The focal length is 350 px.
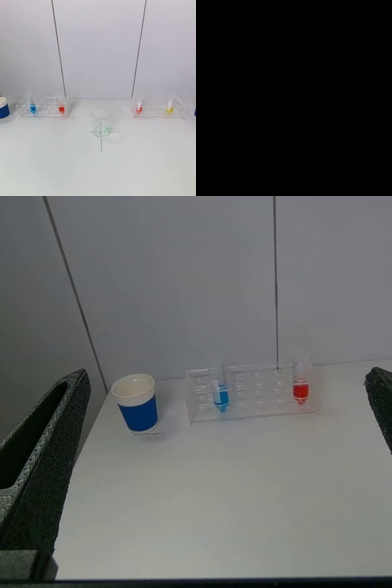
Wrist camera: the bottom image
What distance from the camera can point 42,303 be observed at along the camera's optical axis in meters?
0.765

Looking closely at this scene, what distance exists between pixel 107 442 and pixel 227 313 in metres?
0.355

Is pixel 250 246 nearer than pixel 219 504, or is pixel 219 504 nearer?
pixel 219 504

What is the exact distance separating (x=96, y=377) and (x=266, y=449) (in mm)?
483

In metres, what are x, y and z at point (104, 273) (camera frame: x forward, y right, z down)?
(0.710, -0.183, -0.239)

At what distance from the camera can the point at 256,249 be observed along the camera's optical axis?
0.659m

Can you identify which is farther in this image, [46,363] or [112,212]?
[46,363]

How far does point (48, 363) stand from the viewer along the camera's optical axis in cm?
86.9

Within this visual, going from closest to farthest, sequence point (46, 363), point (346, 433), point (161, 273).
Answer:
point (346, 433) < point (161, 273) < point (46, 363)

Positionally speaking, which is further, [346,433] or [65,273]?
[65,273]

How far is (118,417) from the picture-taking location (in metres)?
0.732

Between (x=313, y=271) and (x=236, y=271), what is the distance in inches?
5.99

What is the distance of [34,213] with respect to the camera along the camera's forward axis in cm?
65.6

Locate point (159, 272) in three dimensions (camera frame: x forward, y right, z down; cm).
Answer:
(69.7, -7.2, -23.7)

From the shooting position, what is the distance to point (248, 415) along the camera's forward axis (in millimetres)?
673

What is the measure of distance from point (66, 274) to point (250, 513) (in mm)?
580

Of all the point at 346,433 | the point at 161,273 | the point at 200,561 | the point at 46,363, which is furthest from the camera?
the point at 46,363

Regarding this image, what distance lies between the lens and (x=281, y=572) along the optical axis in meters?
0.410

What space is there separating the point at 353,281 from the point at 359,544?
0.500 metres

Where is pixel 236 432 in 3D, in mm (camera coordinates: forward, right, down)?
(639, 74, 73)

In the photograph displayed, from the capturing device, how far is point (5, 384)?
0.923 metres

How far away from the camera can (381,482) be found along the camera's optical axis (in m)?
0.497

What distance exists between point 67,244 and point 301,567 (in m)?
0.679
